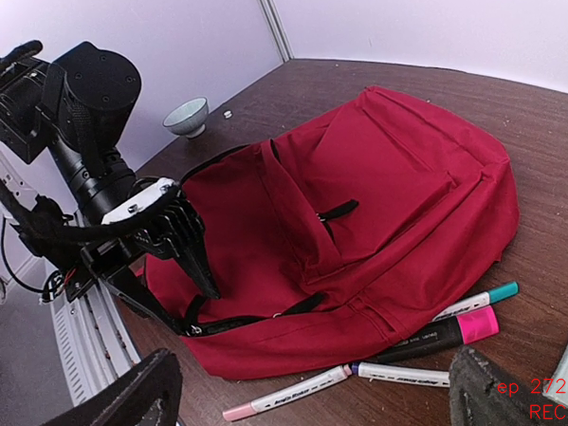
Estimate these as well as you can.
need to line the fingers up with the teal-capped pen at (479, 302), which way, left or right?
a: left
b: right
b

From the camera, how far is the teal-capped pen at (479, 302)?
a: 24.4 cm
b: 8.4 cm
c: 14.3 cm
a

